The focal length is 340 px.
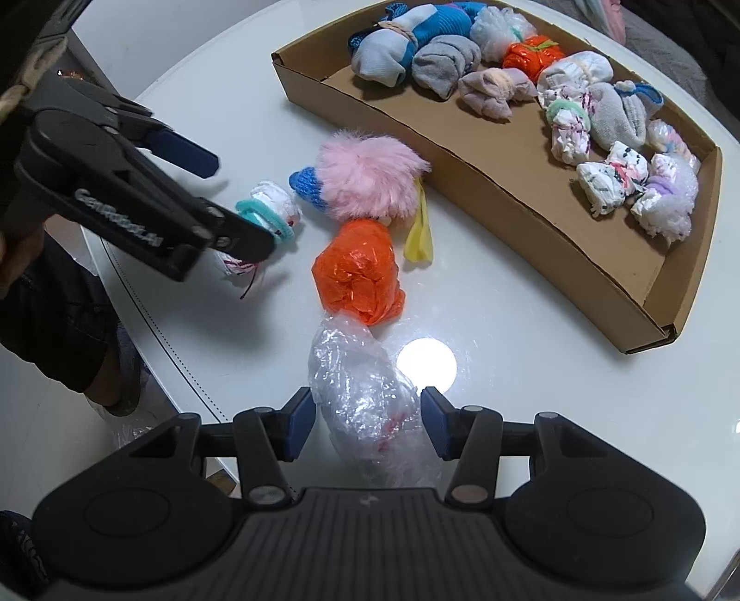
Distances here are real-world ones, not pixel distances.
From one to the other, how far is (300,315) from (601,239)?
0.576 feet

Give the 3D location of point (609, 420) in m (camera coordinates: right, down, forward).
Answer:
(0.122, 0.057, 0.135)

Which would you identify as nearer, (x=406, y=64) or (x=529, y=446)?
(x=529, y=446)

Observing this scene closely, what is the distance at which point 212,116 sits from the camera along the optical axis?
233 mm

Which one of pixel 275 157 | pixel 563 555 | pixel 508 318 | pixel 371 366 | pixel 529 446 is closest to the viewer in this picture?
pixel 563 555

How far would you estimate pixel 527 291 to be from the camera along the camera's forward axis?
0.16 m

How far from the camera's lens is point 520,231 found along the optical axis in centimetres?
15.0

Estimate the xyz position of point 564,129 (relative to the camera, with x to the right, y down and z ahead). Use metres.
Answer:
(0.116, -0.106, 0.157)

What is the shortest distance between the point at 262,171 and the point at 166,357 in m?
0.13

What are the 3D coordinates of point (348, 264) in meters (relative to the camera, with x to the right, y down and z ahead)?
(-0.007, -0.017, 0.132)

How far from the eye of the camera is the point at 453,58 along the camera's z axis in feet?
0.60

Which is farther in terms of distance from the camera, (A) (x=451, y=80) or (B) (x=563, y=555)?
(A) (x=451, y=80)

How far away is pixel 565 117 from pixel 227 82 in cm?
28.4

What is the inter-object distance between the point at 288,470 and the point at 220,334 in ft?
0.26

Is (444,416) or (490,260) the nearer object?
(444,416)

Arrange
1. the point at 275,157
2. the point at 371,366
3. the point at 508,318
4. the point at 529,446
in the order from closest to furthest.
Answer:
the point at 529,446
the point at 371,366
the point at 508,318
the point at 275,157

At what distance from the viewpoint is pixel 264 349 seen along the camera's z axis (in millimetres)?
168

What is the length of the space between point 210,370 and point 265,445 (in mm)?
114

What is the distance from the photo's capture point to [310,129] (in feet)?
0.69

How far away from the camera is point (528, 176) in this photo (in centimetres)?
17.9

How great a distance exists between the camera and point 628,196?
162 mm

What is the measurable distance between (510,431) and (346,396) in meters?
0.06

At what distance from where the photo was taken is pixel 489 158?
186mm
